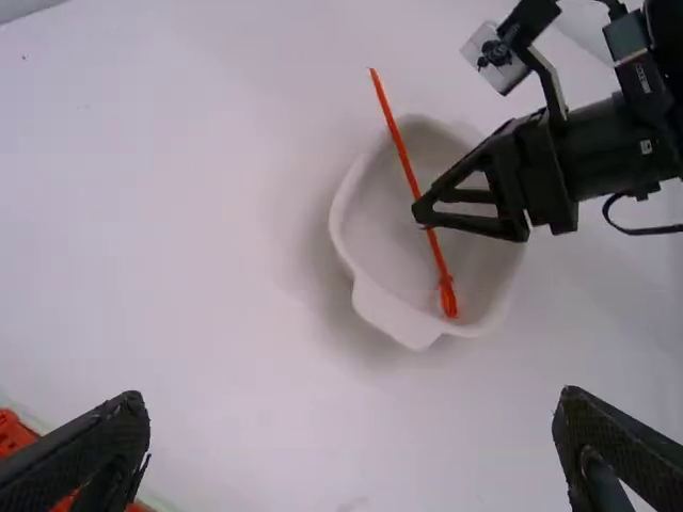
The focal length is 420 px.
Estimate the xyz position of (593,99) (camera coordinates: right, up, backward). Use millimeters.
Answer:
(376, 248, -638)

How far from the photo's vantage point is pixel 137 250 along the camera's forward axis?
0.845 feet

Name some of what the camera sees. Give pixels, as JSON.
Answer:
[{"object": "tie", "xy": [411, 181]}, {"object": "white bowl", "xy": [347, 213]}]

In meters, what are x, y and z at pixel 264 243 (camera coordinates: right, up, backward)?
(-0.061, 0.012, -0.294)

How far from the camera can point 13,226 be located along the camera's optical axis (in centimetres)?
23.7

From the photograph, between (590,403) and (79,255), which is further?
(79,255)

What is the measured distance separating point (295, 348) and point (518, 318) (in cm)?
19.5

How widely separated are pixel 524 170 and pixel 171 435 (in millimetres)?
242

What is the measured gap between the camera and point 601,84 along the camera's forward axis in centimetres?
68.0

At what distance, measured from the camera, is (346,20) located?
48.1 cm

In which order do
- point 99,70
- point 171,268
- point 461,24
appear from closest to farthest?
1. point 171,268
2. point 99,70
3. point 461,24

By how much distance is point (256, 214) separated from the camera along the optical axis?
0.993 ft

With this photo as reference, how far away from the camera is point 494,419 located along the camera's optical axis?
29.3 cm

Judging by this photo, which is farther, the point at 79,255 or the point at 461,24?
the point at 461,24

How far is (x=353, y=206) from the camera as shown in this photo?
0.335m

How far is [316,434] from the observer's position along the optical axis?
24.3cm

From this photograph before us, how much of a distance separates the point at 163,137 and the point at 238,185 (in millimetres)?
65

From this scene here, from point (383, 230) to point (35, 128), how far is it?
0.252 meters
